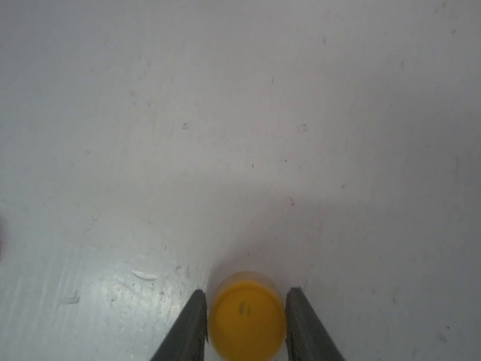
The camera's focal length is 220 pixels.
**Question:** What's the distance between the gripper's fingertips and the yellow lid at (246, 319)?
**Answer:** 0.8 cm

